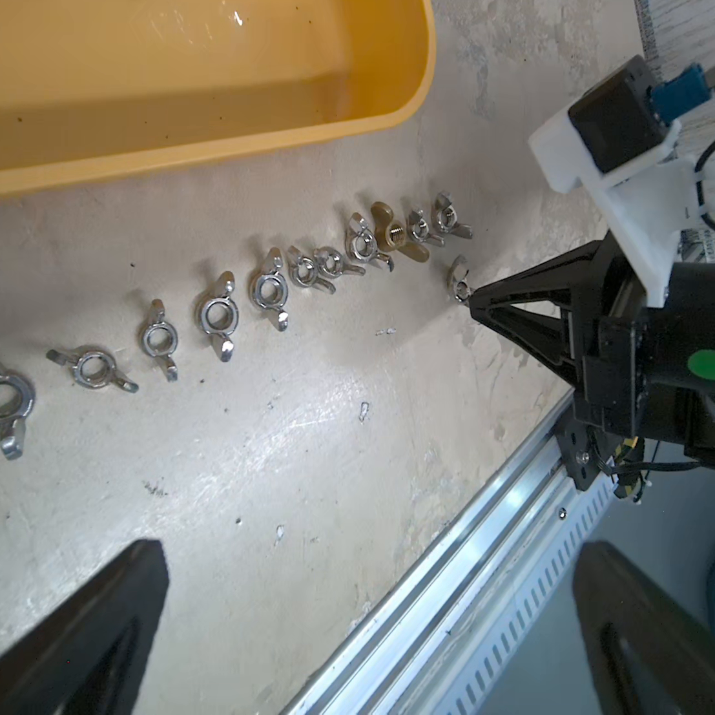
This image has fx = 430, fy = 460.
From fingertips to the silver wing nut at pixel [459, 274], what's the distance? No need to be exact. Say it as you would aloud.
two hundred forty-seven millimetres
